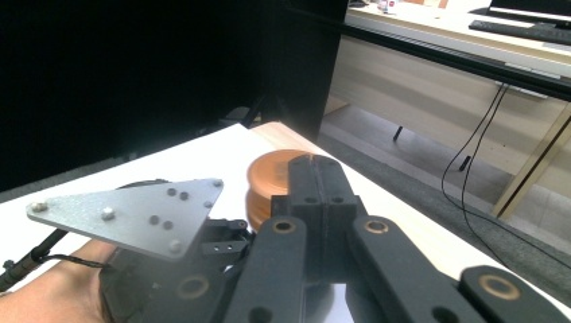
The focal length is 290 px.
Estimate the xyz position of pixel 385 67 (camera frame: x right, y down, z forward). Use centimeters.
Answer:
(49.9, -46.1, 144.4)

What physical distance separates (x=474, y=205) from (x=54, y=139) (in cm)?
177.1

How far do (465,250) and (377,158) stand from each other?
133.5cm

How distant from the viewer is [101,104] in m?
0.957

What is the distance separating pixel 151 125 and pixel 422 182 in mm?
1340

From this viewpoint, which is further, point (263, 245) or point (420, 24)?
point (420, 24)

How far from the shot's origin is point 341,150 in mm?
1768

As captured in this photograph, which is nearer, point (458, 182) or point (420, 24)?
point (420, 24)

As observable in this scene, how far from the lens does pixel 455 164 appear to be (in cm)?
169.4

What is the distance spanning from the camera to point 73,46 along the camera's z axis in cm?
82.0

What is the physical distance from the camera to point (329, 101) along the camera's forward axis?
203.6 cm

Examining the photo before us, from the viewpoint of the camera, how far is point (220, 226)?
0.215 meters

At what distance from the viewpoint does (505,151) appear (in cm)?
123.4

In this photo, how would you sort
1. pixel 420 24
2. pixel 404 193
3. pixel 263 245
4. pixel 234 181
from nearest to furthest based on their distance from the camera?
pixel 263 245 < pixel 234 181 < pixel 420 24 < pixel 404 193

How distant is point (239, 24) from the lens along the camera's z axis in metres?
1.104

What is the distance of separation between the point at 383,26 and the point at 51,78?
49.01 inches

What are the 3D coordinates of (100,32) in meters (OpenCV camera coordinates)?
(-0.537, -0.373, 0.845)

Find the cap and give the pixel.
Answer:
(272, 185)
